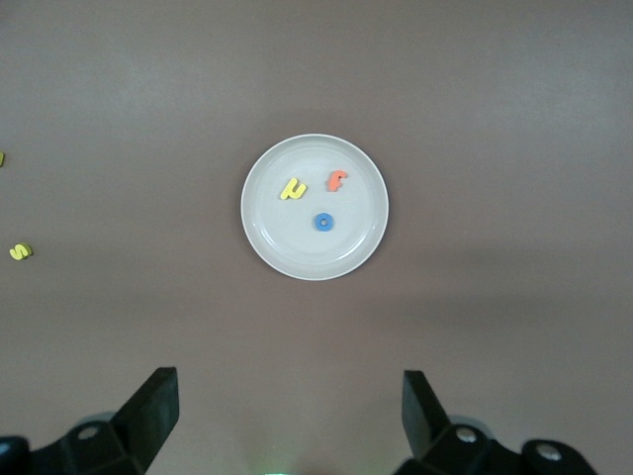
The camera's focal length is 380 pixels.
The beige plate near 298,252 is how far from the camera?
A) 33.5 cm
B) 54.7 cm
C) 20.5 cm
B
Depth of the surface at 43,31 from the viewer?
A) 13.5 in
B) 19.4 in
B
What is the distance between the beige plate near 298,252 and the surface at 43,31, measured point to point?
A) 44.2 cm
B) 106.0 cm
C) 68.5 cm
A
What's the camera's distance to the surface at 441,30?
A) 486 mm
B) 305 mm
A
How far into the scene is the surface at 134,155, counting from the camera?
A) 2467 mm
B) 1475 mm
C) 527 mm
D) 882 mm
C
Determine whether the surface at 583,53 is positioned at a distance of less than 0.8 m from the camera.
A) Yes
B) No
A
